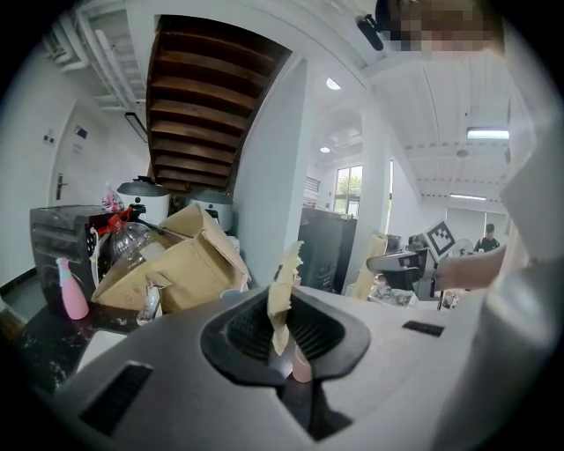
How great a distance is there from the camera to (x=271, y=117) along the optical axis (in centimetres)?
123.2

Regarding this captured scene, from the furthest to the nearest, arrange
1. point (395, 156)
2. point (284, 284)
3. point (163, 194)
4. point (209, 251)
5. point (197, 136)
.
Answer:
point (395, 156)
point (197, 136)
point (163, 194)
point (209, 251)
point (284, 284)

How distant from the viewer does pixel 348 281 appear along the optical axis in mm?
1275

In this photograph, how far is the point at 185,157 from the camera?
1610 mm

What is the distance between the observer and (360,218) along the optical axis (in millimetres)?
1236

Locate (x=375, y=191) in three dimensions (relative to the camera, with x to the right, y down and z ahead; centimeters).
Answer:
(91.0, -29.7, 111.0)

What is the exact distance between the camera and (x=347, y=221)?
130.4cm

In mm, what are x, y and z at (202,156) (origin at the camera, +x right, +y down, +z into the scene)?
(-1114, -929, 1593)

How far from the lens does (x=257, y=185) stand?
1.33 metres

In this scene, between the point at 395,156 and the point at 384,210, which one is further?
the point at 395,156

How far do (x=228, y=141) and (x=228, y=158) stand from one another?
0.921 feet

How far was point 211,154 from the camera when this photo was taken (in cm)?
163.5

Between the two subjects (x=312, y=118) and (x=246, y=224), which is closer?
(x=312, y=118)

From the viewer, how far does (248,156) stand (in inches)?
72.63

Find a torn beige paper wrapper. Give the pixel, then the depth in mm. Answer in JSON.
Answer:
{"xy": [284, 291], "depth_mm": 93}

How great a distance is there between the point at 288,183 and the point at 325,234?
1.750 feet

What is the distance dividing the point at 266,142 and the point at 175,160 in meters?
1.44

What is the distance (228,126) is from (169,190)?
147.2 cm
